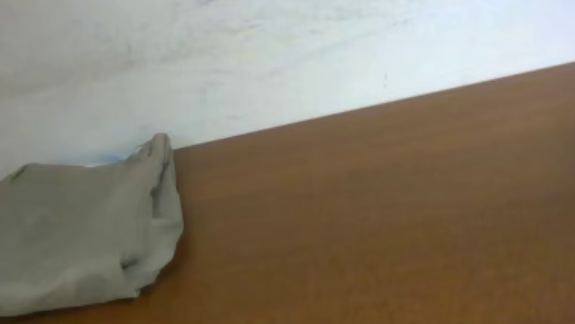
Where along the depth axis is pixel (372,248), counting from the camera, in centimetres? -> About 38.9 centimetres.
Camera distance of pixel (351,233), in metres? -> About 0.412 metres.
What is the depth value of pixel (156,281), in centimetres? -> About 40.2 centimetres.
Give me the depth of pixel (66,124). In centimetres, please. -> About 61.7 centimetres.
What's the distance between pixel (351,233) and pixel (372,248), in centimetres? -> About 2.8 centimetres.
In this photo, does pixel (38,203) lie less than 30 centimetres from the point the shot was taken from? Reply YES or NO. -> NO.
